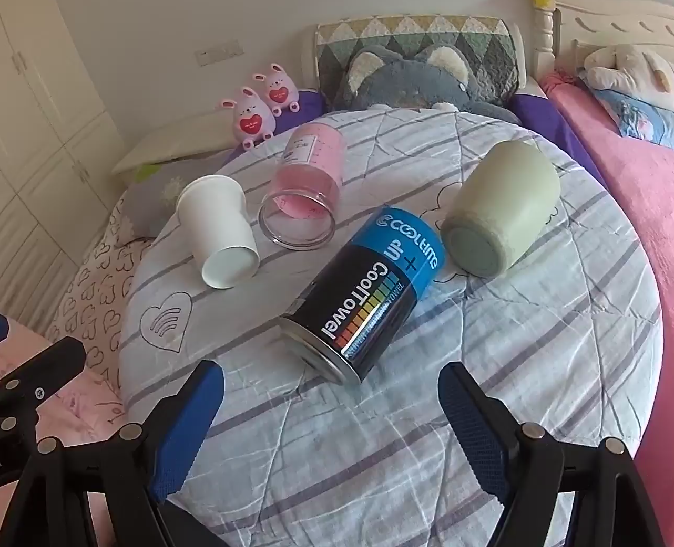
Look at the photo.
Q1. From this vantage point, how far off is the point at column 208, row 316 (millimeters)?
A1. approx. 262 mm

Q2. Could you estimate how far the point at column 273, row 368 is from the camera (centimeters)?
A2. approx. 22.1 cm

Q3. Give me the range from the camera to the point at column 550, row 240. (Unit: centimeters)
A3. approx. 24.2 cm

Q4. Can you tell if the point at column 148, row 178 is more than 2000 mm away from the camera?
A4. no

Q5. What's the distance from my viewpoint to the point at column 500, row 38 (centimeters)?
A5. approx. 72.2 cm

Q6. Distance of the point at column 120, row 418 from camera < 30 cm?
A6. no

